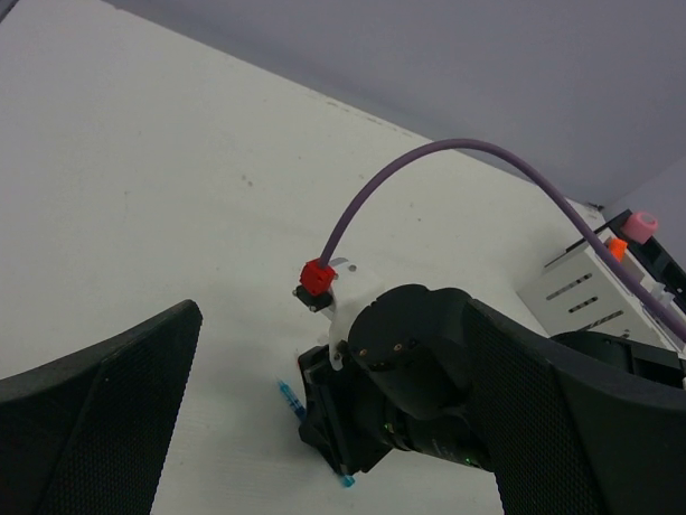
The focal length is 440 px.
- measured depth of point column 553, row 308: 25.2 inches
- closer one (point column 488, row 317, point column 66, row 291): Point column 488, row 317
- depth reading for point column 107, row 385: 3.7 inches
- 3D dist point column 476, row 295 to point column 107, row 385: 23.2 inches
